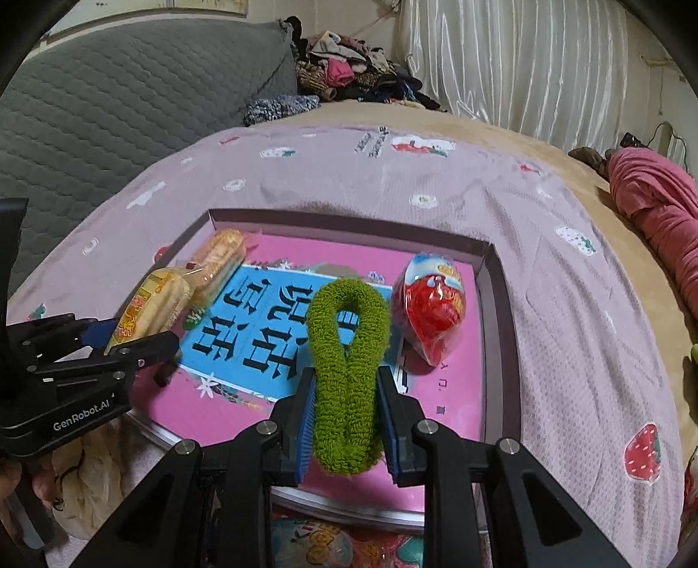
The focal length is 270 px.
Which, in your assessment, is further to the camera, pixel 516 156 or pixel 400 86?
pixel 400 86

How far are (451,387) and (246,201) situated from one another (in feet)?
1.027

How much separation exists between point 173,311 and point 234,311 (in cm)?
5.5

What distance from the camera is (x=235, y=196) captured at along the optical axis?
341 millimetres

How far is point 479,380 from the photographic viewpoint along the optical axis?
0.159 meters

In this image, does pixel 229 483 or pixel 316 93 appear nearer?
pixel 229 483

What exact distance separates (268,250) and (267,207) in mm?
79

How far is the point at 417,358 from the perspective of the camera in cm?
17.5

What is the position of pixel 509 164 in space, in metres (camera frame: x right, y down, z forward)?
(0.353, -0.274, 0.488)

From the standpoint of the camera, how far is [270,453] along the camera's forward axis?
64 millimetres

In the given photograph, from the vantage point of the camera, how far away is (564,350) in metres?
0.169

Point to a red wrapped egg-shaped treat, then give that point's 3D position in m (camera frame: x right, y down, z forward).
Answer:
[433,310], at (0.048, 0.015, 0.150)

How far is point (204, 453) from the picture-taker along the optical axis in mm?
60

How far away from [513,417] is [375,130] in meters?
0.663

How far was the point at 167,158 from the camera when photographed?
517mm

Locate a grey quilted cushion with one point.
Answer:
(129, 93)

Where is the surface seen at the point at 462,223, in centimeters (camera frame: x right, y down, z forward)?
(12.6, -6.9, 28.0)

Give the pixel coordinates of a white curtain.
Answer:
(506, 53)

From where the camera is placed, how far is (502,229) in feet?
0.914

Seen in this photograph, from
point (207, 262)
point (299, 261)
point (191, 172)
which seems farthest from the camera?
point (191, 172)
